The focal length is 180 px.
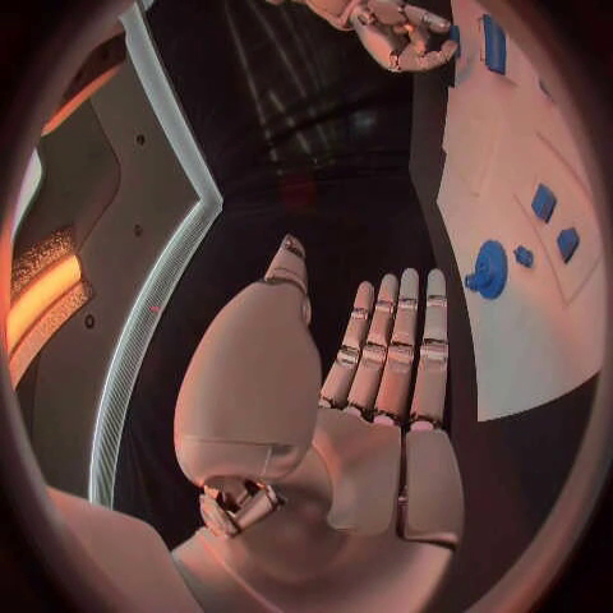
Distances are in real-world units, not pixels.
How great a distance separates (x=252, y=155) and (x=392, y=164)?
1185 mm

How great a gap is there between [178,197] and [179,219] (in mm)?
192

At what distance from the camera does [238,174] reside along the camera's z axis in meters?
1.496

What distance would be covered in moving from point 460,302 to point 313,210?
3.277ft

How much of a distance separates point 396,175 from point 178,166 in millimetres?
2040

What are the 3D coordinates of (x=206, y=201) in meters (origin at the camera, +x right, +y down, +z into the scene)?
(-1.150, -0.952, 1.616)

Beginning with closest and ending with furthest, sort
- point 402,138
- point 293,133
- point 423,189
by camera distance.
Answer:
1. point 423,189
2. point 402,138
3. point 293,133

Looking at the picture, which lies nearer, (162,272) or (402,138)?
(402,138)

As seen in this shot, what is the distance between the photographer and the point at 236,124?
1.151 metres

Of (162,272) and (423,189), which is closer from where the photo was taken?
(423,189)

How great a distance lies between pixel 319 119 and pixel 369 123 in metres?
0.338

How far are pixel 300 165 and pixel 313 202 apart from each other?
339mm

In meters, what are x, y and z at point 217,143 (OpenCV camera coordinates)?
(-0.940, -1.353, 1.347)

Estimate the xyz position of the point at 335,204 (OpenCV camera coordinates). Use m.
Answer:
(0.167, -0.515, 1.016)

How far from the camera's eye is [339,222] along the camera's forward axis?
0.937m

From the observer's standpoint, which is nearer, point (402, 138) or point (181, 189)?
point (402, 138)

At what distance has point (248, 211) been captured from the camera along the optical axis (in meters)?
1.416

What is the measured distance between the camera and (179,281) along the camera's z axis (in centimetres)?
142.1

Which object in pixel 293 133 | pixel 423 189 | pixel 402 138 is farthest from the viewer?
pixel 293 133

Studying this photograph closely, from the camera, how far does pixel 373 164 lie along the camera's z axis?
943 millimetres

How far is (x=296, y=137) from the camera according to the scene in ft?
3.463

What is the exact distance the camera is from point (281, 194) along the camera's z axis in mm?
1312

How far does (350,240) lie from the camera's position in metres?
0.854
